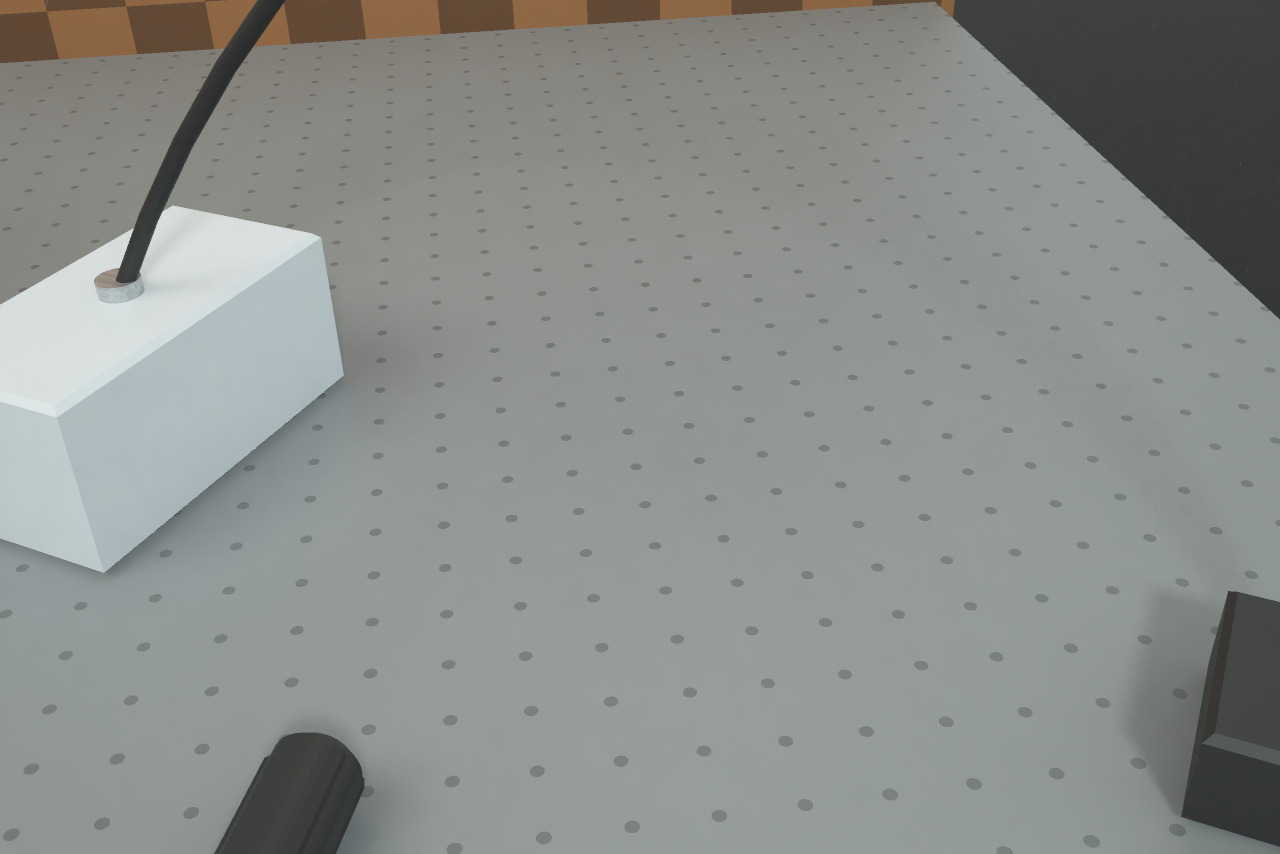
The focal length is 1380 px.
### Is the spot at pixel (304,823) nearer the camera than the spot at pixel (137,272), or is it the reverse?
Should be the spot at pixel (304,823).

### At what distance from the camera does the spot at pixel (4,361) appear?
Depth: 37.7 cm.

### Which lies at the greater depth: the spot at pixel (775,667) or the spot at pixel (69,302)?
That would be the spot at pixel (69,302).

